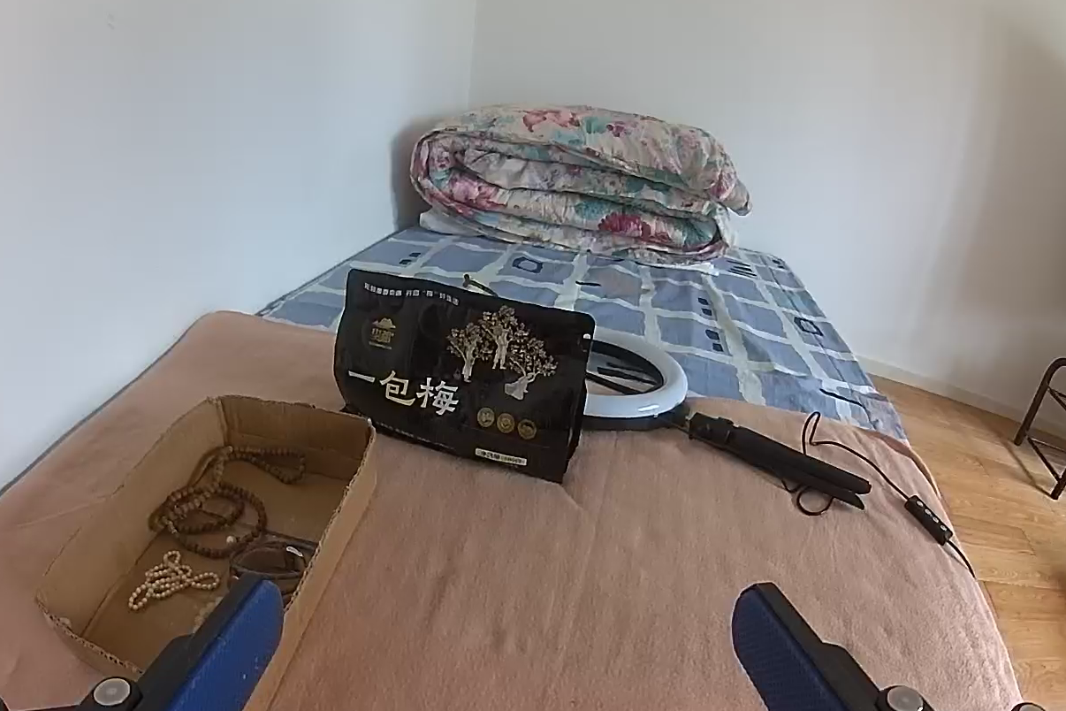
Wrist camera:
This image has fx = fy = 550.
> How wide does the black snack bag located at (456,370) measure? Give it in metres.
0.144 m.
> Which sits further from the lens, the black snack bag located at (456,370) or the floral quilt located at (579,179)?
The floral quilt.
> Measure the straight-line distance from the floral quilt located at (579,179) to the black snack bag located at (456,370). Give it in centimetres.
79.5 cm.
